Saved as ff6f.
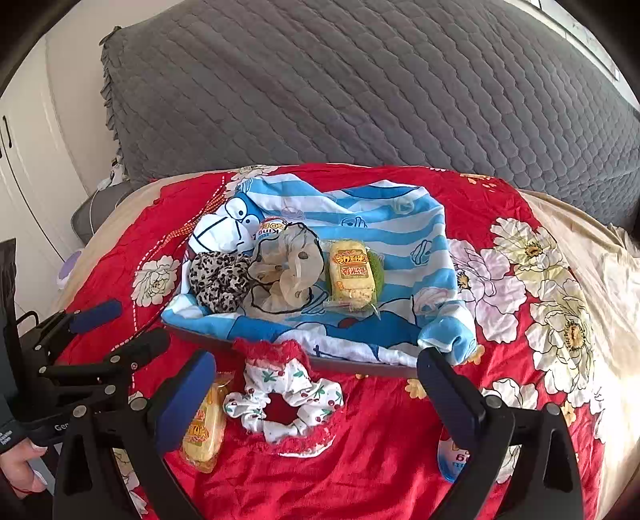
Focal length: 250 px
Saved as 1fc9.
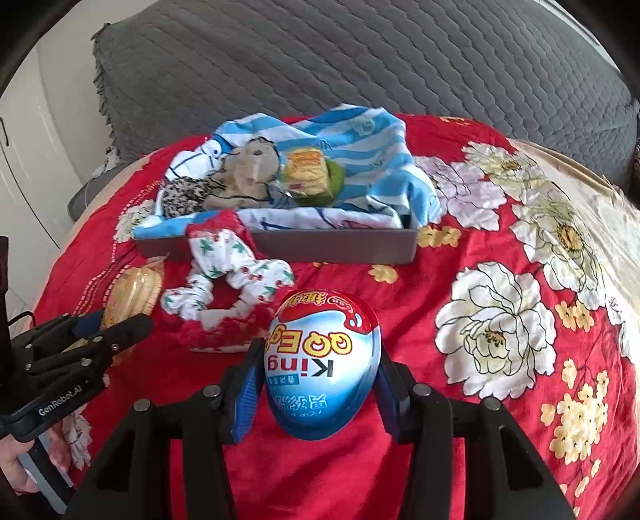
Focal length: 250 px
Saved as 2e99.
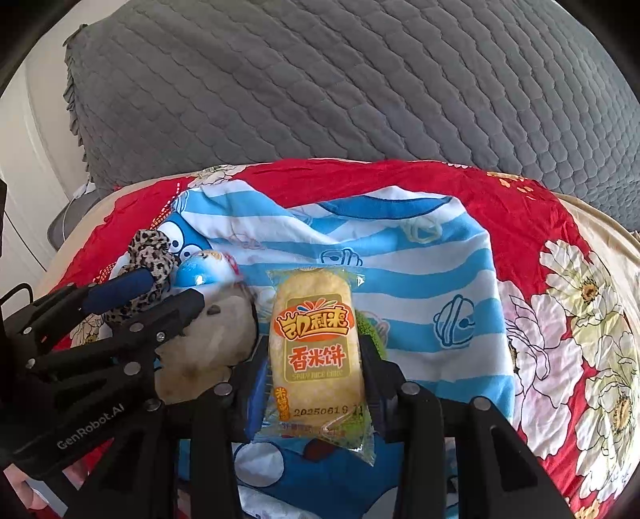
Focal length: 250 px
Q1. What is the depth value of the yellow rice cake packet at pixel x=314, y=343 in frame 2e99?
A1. 100 millimeters

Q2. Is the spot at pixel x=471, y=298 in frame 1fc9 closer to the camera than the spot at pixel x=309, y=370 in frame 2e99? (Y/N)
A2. N

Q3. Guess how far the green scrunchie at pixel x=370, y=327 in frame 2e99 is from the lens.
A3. 156 millimeters

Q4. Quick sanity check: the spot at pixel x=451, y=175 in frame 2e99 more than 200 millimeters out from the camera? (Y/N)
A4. Y

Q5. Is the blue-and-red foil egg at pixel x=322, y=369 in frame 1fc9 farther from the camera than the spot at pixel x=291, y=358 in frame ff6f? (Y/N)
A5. N

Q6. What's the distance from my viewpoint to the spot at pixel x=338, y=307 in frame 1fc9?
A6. 95 millimeters

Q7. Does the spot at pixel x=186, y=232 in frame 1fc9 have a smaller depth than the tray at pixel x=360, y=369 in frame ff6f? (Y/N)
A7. Y

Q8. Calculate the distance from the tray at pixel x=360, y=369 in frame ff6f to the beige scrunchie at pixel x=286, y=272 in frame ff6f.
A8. 109 millimeters

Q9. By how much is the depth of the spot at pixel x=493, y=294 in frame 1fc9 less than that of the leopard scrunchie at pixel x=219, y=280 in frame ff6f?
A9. 104 millimeters

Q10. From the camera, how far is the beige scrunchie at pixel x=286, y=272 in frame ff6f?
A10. 224 millimeters

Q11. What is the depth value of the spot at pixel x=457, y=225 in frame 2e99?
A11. 153 millimeters

